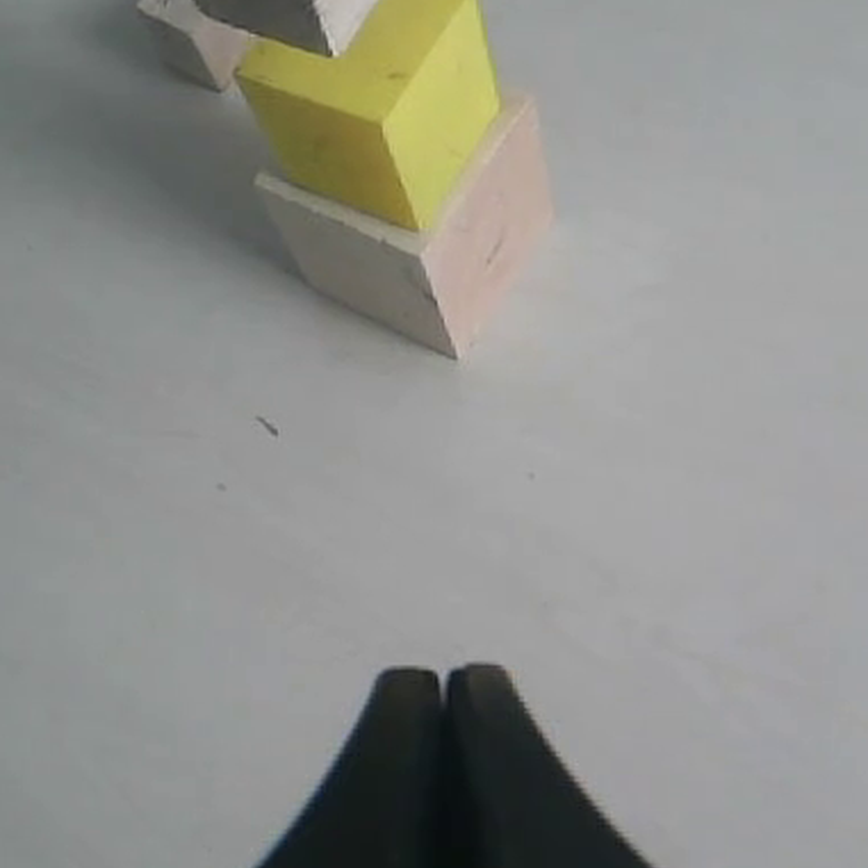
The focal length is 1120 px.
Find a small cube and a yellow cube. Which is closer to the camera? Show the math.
Small cube: pixel (424, 283), depth ≈ 41.7 cm
Yellow cube: pixel (374, 128), depth ≈ 35.4 cm
Comparison: 35.4 < 41.7
Closer to the camera: yellow cube
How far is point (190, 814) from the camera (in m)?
0.413
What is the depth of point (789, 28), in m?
0.504
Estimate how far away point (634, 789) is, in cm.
38.5
